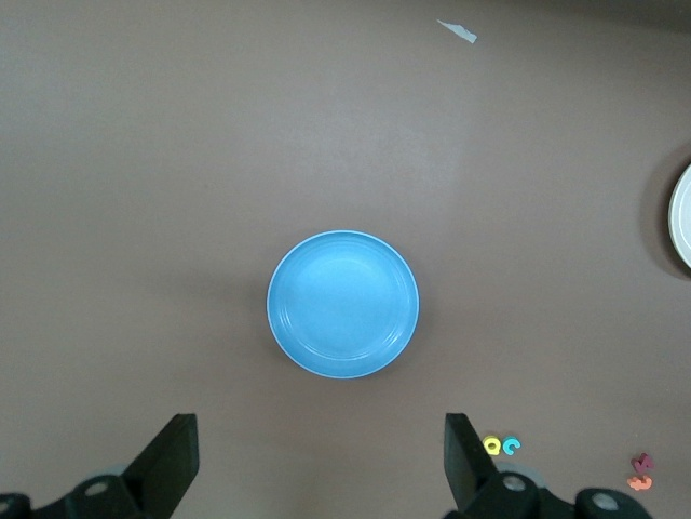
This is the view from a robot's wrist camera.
(1) Determine whether the gripper is lined up with the blue plate at 341,305 to a tolerance of 1 centimeter. Return JSON.
Solution: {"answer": false}
(2) Along the line the hand is pointing, how far ahead of the fingertips does the blue plate at 341,305 lie in centimeters? Return JSON.
Solution: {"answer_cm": 40.0}
